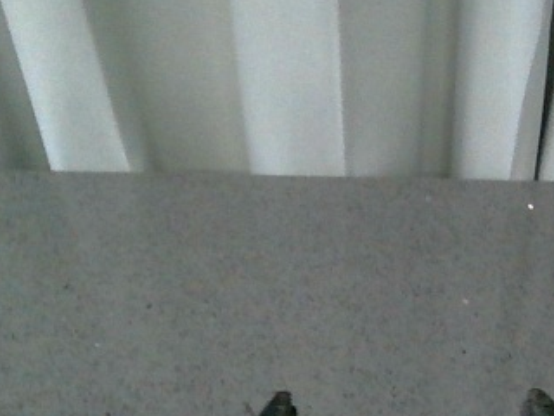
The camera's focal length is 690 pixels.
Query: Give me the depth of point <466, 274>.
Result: About 0.484 m
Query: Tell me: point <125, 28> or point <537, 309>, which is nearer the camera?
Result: Point <537, 309>
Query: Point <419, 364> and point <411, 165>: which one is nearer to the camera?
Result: Point <419, 364>
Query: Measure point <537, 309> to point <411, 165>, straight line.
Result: About 0.198 m
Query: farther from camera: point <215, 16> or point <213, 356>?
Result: Point <215, 16>
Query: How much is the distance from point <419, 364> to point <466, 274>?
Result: About 0.101 m
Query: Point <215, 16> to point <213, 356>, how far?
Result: About 0.277 m
